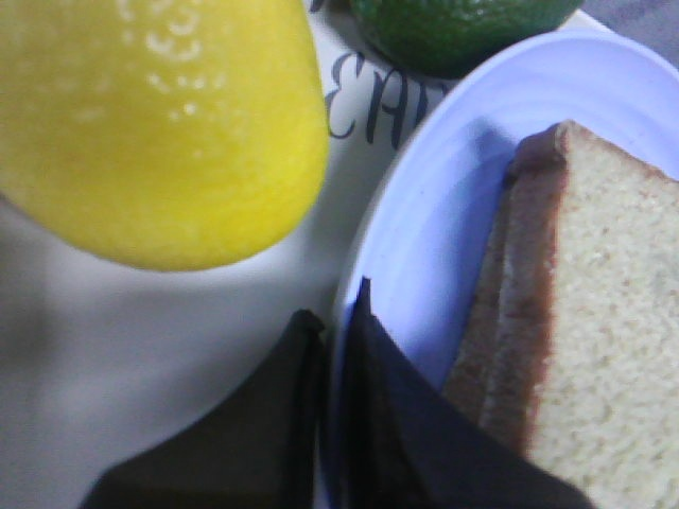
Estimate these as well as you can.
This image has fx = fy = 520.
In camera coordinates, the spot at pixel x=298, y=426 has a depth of 7.5 centimeters.
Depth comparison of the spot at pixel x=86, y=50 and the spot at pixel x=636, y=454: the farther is the spot at pixel x=636, y=454.
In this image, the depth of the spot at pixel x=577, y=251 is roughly 14.7 centimeters.
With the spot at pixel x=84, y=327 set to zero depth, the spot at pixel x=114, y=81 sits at -4.3 centimeters.
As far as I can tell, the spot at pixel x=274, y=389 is 8.1 centimeters from the camera.
